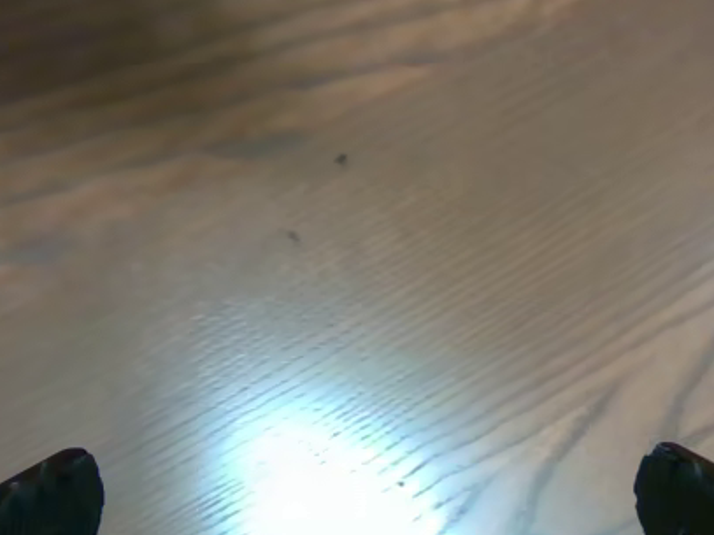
[request] At what distance from the camera does the point at <102, 414> appear? Answer in inches. Answer in JSON.
[reply] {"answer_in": 8.7}
[request] At what distance from the camera does the point at <637, 325> appear? Answer in inches. Answer in JSON.
[reply] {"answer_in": 11.4}
[request] At what distance from the camera does the point at <411, 211> appear? Answer in inches. Answer in JSON.
[reply] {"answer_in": 9.9}
[request] At what distance from the camera does the point at <311, 514> appear? Answer in inches. Answer in JSON.
[reply] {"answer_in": 9.6}
[request] At what distance from the camera does the point at <318, 58> appear? Answer in inches. Answer in JSON.
[reply] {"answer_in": 9.3}
[request] At what distance from the camera does the point at <300, 185> appear? Answer in inches. Answer in JSON.
[reply] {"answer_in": 9.4}
[request] Compute the depth of the point at <595, 271> in camera coordinates. Answer in inches. Answer in JSON.
[reply] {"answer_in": 11.0}
